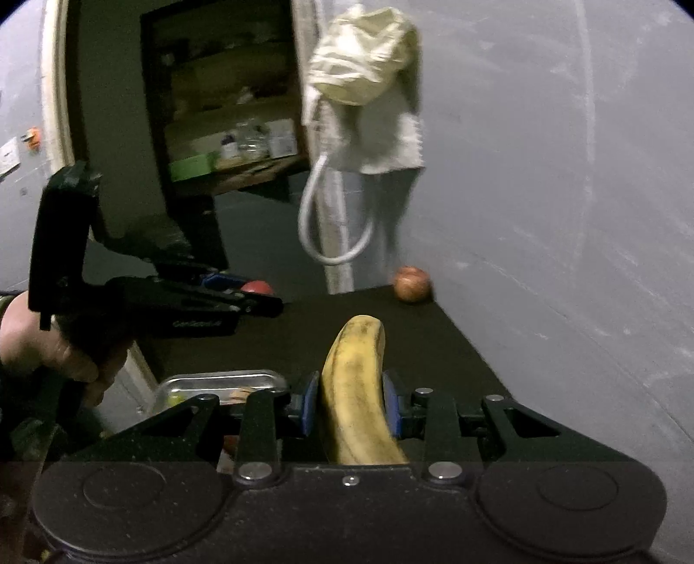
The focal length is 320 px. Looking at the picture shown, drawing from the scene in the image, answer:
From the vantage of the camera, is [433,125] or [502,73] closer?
[502,73]

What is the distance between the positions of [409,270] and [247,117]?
1759mm

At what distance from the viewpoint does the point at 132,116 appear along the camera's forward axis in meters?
1.379

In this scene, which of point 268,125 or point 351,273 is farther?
point 268,125

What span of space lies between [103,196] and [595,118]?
2085mm

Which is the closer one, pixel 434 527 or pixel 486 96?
pixel 434 527

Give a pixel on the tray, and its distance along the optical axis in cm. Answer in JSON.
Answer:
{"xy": [226, 378], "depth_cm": 42.7}

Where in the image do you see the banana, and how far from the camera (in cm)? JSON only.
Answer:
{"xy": [358, 391], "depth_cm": 11.9}

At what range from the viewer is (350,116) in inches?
20.57

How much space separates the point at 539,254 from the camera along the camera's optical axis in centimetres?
28.7

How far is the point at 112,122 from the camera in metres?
1.308

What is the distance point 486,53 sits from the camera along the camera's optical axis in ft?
0.847

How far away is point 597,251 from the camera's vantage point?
0.688ft

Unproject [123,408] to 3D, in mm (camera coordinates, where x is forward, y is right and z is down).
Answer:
(934, -840, 404)

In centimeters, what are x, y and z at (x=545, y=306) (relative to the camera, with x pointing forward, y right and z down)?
(29.1, 19.9, 0.8)

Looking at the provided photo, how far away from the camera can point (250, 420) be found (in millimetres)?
77

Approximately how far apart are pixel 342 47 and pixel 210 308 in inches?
18.36

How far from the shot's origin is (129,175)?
1.501m

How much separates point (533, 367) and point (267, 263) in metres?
1.082
